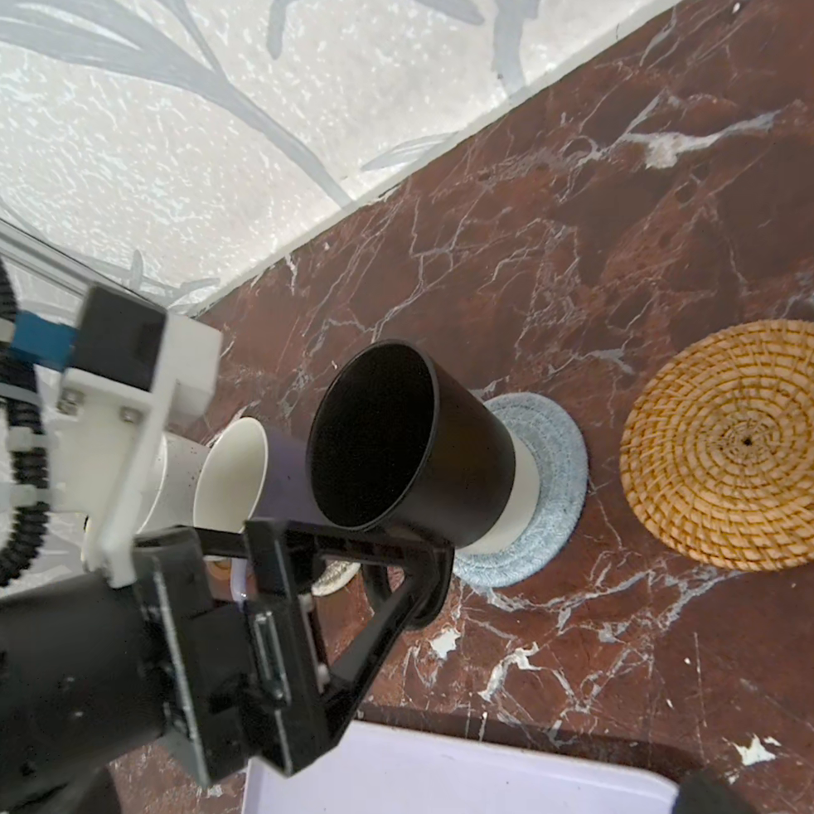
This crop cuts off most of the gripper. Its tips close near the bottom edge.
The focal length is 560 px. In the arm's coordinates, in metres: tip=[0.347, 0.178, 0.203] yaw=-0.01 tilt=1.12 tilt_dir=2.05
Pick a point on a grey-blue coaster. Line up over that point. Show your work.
Grey-blue coaster: pixel (546, 493)
Where the gripper would land: (723, 779)
Offset right in the picture ≈ -0.053 m
Offset up in the picture ≈ 0.128 m
Picture right, in the arm's axes = (cos(yaw), sin(yaw)) = (cos(-0.01), sin(-0.01)) = (1.000, -0.010)
Picture up, in the arm's axes = (-sin(yaw), cos(yaw)) = (0.010, 1.000)
Move = offset right × picture right + offset up × picture up = -0.053 × (1.000, -0.010) + 0.128 × (0.010, 1.000) = (-0.052, 0.129) m
New position = tip + move = (0.347, 0.178) + (-0.052, 0.129) = (0.295, 0.307) m
Length of the move = √((-0.052)² + 0.129²) = 0.139 m
Lined up before moving (within 0.02 m)? 0.139 ≥ 0.02, so no
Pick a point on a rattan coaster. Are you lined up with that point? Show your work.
Rattan coaster: pixel (766, 442)
Where the gripper would land: (723, 779)
Offset right in the picture ≈ 0.048 m
Offset up in the picture ≈ 0.120 m
Picture right, in the arm's axes = (cos(yaw), sin(yaw)) = (cos(-0.01), sin(-0.01)) = (1.000, -0.010)
Picture up, in the arm's axes = (-sin(yaw), cos(yaw)) = (0.010, 1.000)
Move = offset right × picture right + offset up × picture up = 0.048 × (1.000, -0.010) + 0.120 × (0.010, 1.000) = (0.049, 0.120) m
New position = tip + move = (0.347, 0.178) + (0.049, 0.120) = (0.396, 0.298) m
Length of the move = √(0.049² + 0.120²) = 0.130 m
Lined up (within 0.02 m)? 0.130 ≥ 0.02, so no
